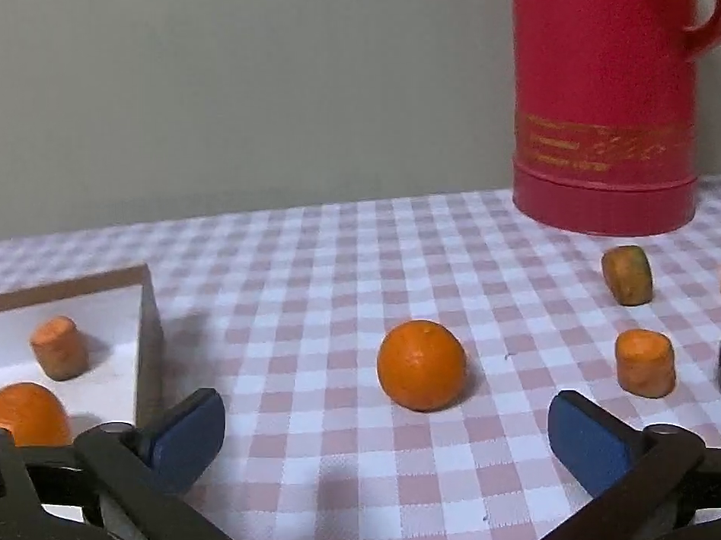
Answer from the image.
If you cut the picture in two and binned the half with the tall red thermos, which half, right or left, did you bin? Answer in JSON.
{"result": "right"}

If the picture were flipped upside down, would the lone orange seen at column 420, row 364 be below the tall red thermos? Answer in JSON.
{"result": "no"}

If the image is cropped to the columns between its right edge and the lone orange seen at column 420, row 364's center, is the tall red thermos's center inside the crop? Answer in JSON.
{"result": "yes"}

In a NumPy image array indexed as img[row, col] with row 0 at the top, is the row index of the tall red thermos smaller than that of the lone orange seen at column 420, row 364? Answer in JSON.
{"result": "yes"}

